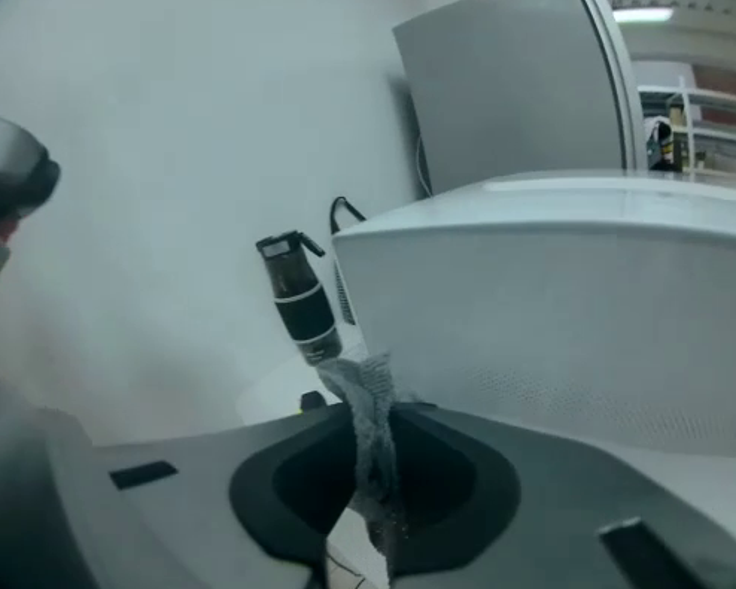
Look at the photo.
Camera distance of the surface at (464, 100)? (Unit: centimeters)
Approximately 42.6 cm

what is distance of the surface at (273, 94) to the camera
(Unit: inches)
Approximately 14.3 in

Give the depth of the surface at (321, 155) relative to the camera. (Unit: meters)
Approximately 0.464 m

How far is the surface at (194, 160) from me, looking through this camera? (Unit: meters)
Approximately 0.301 m

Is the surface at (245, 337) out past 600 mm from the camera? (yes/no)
No

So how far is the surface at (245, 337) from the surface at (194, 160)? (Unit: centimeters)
Approximately 33.4 cm

